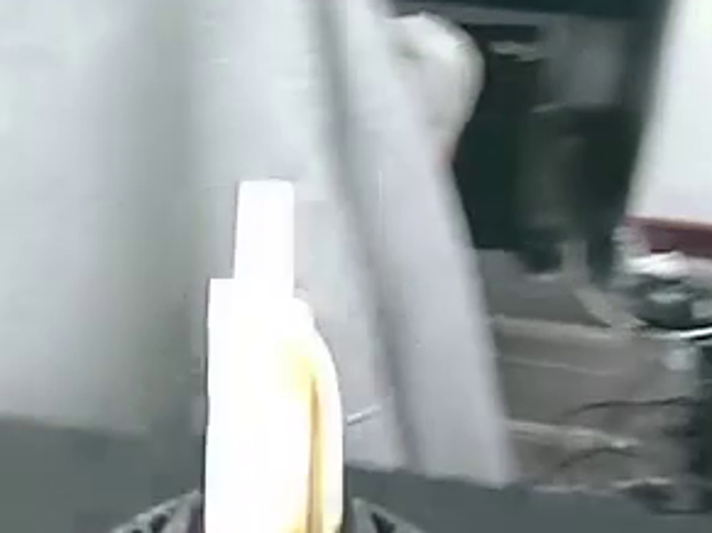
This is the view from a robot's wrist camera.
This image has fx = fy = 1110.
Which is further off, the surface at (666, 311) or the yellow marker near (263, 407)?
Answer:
The surface at (666, 311)
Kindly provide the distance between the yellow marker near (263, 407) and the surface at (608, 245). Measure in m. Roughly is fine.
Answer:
1.6 m
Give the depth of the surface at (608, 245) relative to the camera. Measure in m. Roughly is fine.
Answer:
1.7 m
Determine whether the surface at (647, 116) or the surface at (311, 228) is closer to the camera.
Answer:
The surface at (311, 228)
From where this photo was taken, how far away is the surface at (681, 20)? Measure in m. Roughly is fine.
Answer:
1.5 m
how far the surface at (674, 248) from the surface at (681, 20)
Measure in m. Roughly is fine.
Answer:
0.3 m
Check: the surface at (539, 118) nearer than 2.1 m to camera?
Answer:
Yes
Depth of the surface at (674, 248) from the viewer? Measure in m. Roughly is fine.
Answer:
1.6 m
